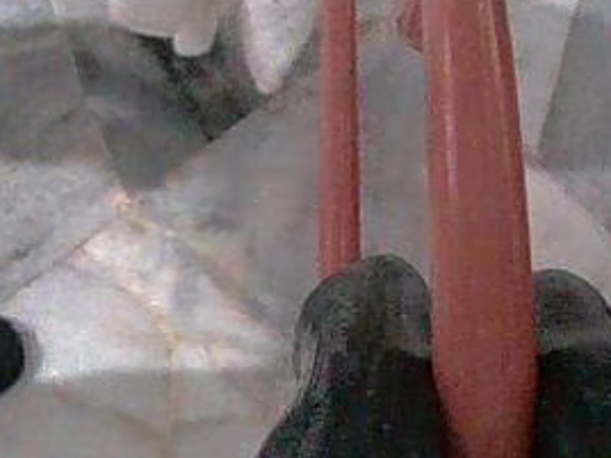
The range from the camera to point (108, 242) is 0.696 metres.
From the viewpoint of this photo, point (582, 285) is 0.085 metres away.
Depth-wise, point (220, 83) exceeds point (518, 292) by 0.655 metres.
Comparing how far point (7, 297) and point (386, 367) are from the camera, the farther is point (7, 297).
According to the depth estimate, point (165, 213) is 0.706 metres from the camera.
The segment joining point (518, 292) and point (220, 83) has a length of 0.670 metres.
